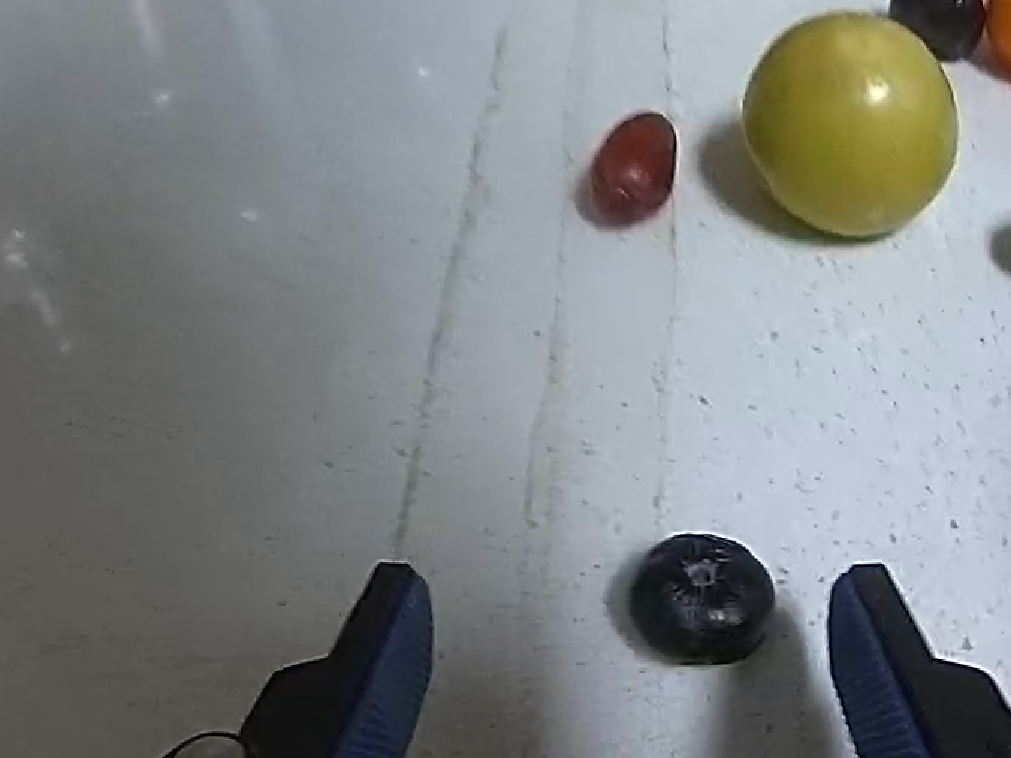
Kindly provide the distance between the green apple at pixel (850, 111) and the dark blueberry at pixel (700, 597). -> ~9.9 centimetres
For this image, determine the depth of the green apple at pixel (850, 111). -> Roughly 17.4 centimetres.
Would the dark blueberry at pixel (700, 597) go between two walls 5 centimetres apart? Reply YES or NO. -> YES
